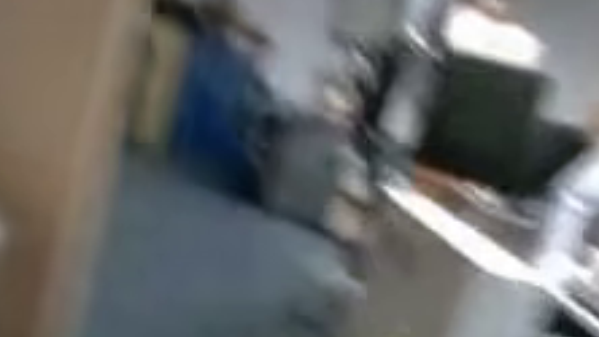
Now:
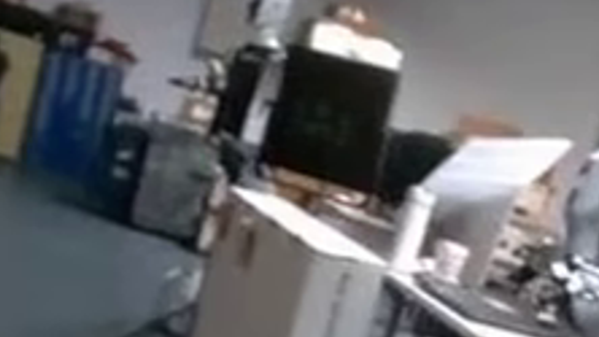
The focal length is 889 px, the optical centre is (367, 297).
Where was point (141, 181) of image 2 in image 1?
[276, 167]
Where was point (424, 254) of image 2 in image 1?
[573, 263]
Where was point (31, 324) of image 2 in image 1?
[174, 306]
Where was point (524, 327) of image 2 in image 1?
out of view
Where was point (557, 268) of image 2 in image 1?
out of view
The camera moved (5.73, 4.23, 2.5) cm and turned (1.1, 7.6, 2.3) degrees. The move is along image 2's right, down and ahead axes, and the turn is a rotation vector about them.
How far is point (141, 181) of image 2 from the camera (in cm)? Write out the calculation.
In image 1: (276, 167)
Lens distortion: small
Without the rotation = (276, 167) rotated by (-1.1, -7.6, -2.3) degrees = (150, 188)
Shift in x = 150 - 141 = 9 px, too small to triangulate
Estimated depth ≈ 613.0 cm
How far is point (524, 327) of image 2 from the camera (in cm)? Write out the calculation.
In image 1: out of view, so can't triangulate
Estimated depth ≈ 163.6 cm
